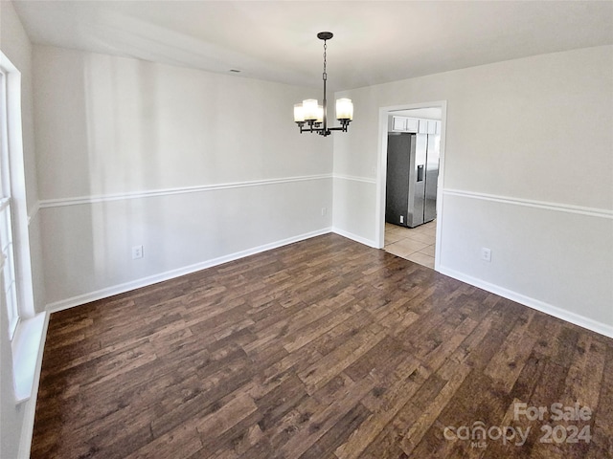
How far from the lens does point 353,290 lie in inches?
138

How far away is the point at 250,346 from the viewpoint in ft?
8.40

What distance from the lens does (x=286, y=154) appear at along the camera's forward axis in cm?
471

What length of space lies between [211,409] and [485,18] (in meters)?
3.05

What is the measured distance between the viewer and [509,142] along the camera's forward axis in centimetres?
318

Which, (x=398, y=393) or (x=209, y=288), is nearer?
(x=398, y=393)

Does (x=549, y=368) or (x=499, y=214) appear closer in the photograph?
(x=549, y=368)

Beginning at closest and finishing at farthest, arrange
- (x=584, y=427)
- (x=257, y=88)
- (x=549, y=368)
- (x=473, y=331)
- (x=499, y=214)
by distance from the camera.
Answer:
(x=584, y=427), (x=549, y=368), (x=473, y=331), (x=499, y=214), (x=257, y=88)

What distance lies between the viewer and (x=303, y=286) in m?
3.60

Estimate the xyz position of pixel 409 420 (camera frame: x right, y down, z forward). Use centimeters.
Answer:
(61, 112, 188)

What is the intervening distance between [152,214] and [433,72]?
140 inches

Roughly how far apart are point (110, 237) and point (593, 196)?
452 centimetres

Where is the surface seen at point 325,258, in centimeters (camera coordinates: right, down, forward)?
(26, 40, 441)

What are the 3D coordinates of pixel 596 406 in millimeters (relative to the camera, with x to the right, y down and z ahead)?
(1798, 1102, 1984)

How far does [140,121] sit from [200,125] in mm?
658

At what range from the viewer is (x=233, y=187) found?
4219 mm

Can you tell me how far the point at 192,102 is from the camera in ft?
12.0

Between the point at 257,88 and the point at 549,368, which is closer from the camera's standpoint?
the point at 549,368

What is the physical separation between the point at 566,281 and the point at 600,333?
47cm

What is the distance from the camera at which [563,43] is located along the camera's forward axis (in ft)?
8.32

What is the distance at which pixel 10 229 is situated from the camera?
2.09 metres

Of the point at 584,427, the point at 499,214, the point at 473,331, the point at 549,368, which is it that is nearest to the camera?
the point at 584,427

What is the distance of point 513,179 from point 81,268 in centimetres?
440
